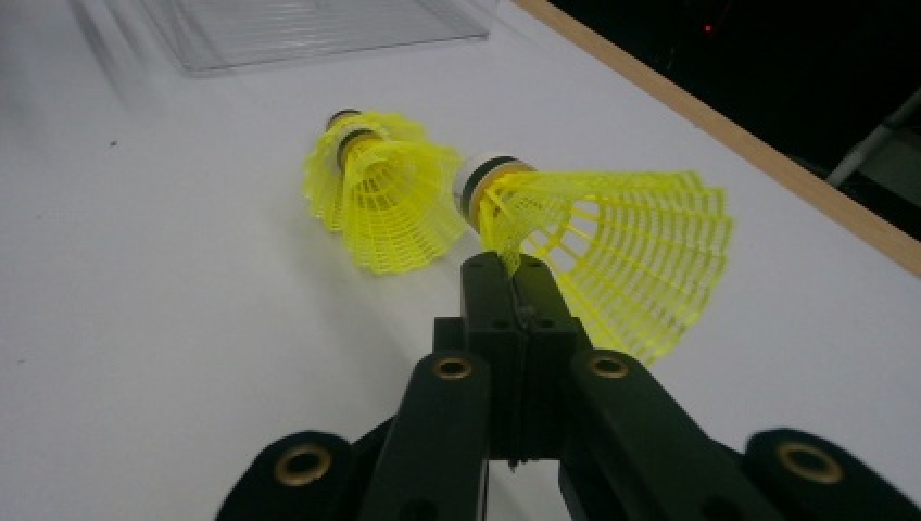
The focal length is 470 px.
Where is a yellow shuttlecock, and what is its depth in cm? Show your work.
Location: (392, 211)
Endpoints: (317, 142), (452, 241)
Apparent span = √((452 − 317)² + (241 − 142)²) = 167 px
Real span ≈ 7.7 cm
Depth = focal length × real span / apparent span = 470 × 7.7 / 167 = 21.7 cm
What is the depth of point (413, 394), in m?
0.07
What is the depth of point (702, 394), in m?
0.21
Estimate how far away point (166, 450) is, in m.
0.15
